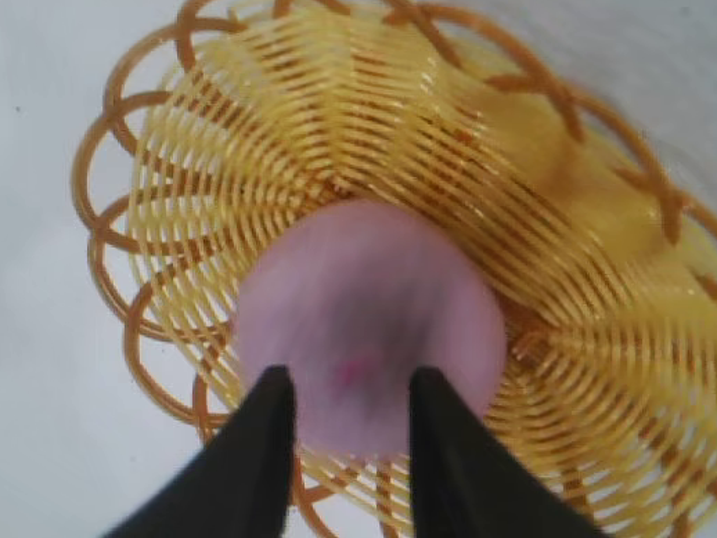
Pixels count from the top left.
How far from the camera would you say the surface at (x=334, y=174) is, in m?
About 0.180m from the camera.
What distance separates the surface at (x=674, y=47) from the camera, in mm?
The depth is 159mm.
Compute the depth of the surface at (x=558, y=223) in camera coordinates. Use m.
About 0.161m.
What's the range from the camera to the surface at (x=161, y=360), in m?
Roughly 0.223m.
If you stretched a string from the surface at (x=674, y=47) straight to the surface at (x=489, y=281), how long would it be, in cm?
It's about 6.7cm.
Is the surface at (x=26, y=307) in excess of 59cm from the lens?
No
